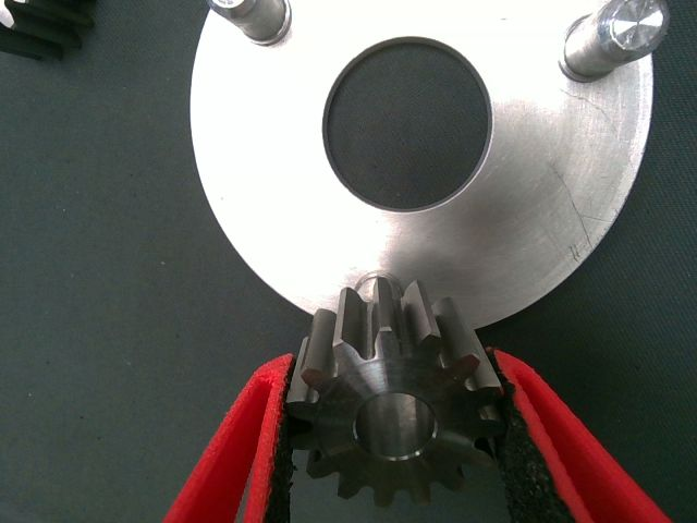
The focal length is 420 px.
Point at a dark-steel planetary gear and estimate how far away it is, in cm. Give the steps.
Pixel: (395, 386)
Opposite edges: (288, 396), (500, 384)
Apparent size = √((500 - 288)² + (396 - 384)²) = 212 px
Physical size ≈ 3.9 cm
Depth = focal length · physical size / apparent size = 420 · 3.9 / 212 = 7.7 cm
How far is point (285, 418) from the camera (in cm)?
7.9
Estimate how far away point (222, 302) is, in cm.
15.4
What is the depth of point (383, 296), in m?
0.092
